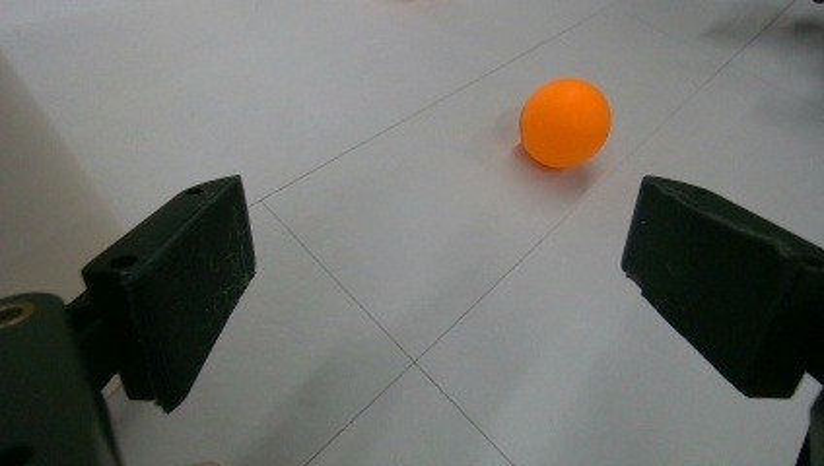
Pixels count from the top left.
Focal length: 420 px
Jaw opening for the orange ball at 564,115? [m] Approx. 0.037 m.
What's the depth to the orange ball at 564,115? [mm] Approx. 179 mm.
